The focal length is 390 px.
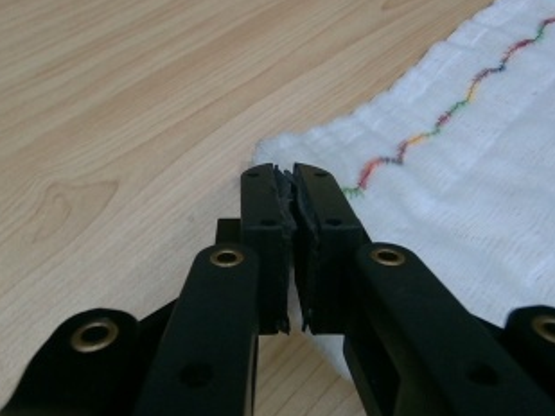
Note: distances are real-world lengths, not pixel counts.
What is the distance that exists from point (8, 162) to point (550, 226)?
0.742ft

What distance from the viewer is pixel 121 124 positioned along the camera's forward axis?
0.556 ft

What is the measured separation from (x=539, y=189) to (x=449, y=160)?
0.039 meters

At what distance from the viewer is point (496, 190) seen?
0.170 m

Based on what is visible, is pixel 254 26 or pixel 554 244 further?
pixel 254 26

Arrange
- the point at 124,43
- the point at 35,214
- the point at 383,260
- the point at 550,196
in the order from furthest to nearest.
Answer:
the point at 124,43 > the point at 550,196 > the point at 35,214 > the point at 383,260

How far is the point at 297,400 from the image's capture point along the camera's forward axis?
0.125 meters

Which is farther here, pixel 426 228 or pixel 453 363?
pixel 426 228

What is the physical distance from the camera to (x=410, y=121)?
18.5 centimetres

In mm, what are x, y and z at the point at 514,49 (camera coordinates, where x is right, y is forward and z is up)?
(127, 214, 85)

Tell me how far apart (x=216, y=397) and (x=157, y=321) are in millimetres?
27

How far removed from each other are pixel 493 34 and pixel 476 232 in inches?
4.95

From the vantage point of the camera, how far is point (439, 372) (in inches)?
2.03

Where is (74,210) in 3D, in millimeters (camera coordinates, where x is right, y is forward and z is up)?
(-80, 148, -1)

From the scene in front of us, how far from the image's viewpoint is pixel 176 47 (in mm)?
194

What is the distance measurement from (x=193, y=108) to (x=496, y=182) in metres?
0.138

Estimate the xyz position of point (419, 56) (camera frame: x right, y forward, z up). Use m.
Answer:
(0.073, 0.206, 0.079)

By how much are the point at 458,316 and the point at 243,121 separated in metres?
0.135

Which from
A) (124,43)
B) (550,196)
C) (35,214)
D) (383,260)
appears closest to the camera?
(383,260)

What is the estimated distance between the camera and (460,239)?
158 millimetres

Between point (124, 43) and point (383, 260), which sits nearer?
point (383, 260)

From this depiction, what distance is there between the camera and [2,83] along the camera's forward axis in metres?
0.174

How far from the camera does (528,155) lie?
18.1 cm
